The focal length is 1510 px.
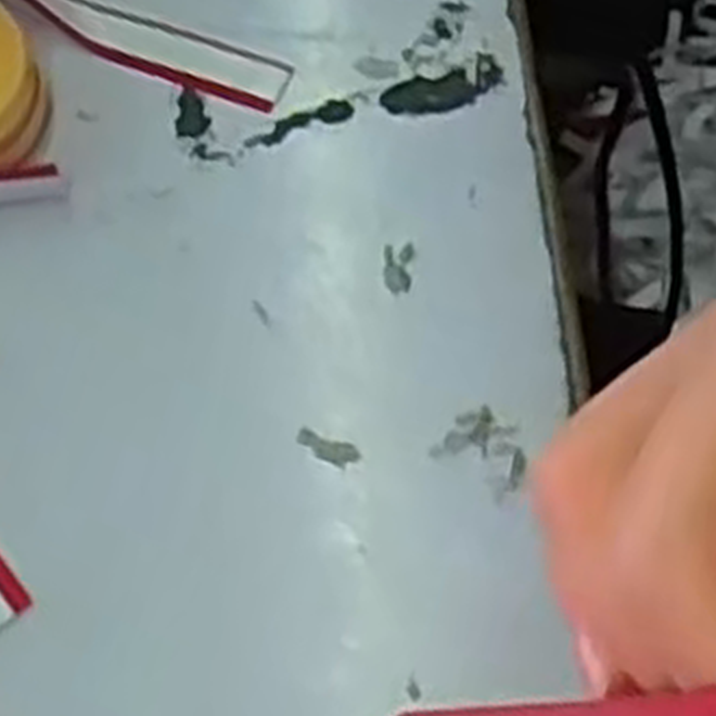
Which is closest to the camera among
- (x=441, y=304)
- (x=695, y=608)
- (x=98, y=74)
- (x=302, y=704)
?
(x=695, y=608)

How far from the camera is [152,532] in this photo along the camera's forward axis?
1.126ft

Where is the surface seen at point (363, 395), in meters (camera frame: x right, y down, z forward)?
(0.001, 0.008, 0.350)

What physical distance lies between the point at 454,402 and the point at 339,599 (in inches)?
2.00

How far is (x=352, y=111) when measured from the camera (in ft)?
1.257

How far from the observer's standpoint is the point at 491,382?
1.141ft

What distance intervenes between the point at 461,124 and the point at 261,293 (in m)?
0.066

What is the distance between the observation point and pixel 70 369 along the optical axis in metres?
0.362

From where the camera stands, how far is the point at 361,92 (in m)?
0.385

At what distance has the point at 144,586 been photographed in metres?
0.338

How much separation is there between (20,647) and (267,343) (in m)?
0.085

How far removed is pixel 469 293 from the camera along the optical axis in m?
0.358

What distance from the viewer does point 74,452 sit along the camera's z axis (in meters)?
0.353

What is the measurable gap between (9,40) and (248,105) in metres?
0.062

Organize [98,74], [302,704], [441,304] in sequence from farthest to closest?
[98,74] > [441,304] > [302,704]

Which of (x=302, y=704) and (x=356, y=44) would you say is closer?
(x=302, y=704)

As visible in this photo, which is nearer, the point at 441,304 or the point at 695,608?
the point at 695,608

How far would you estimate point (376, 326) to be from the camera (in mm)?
358

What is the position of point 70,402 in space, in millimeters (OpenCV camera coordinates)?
(-66, 10, 358)

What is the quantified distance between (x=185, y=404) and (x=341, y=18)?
0.371 ft

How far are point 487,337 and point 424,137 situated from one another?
0.190ft

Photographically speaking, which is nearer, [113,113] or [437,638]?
[437,638]

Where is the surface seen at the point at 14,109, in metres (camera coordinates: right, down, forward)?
(-0.085, -0.062, 0.375)
